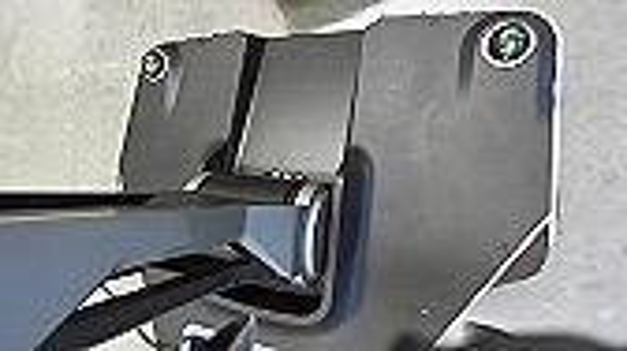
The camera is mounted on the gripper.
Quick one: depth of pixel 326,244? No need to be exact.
38 centimeters
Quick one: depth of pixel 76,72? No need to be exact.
108 centimeters
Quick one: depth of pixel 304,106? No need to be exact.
52 centimeters
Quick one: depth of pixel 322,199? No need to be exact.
37 centimeters
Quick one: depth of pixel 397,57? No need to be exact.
43 centimeters
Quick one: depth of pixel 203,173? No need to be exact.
43 centimeters
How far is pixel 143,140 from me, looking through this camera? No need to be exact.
58 centimeters
